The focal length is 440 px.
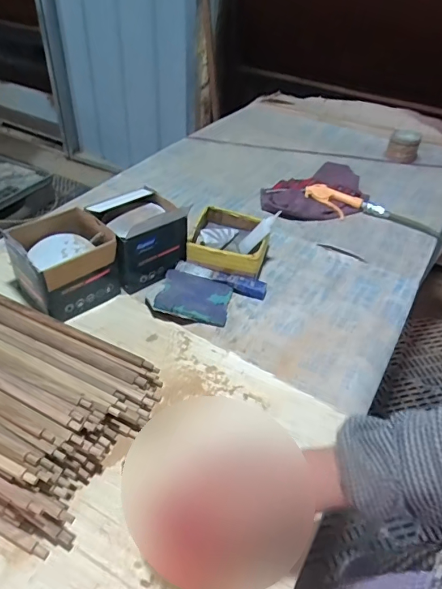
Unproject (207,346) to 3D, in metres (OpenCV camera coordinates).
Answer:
(-0.022, 0.081, 0.686)

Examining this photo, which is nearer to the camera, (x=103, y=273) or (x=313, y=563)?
(x=313, y=563)

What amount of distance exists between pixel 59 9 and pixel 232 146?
1510 millimetres

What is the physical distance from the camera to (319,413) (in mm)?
601

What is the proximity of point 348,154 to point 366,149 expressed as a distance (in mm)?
73

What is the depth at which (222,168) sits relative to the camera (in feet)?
3.871

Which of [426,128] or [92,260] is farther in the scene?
[426,128]

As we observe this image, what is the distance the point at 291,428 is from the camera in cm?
58.2

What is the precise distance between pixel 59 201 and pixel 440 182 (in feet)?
5.601

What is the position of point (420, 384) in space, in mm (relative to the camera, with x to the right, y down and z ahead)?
(689, 310, 1510)

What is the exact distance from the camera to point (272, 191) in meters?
1.007

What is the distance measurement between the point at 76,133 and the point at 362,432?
8.011ft

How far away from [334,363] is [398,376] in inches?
39.54

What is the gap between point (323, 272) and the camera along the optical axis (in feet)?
2.743

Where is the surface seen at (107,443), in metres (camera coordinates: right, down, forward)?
(-0.140, 0.185, 0.544)

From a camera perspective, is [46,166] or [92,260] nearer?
[92,260]

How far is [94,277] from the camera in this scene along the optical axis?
688 mm

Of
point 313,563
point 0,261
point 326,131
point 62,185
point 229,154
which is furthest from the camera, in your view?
point 62,185

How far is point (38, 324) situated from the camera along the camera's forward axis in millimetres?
644

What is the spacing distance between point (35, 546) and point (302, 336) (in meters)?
0.451

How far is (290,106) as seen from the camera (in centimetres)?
146.0

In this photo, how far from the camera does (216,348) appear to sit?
0.684 m

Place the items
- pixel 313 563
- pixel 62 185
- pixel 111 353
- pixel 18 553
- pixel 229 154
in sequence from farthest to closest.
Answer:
pixel 62 185
pixel 229 154
pixel 111 353
pixel 313 563
pixel 18 553
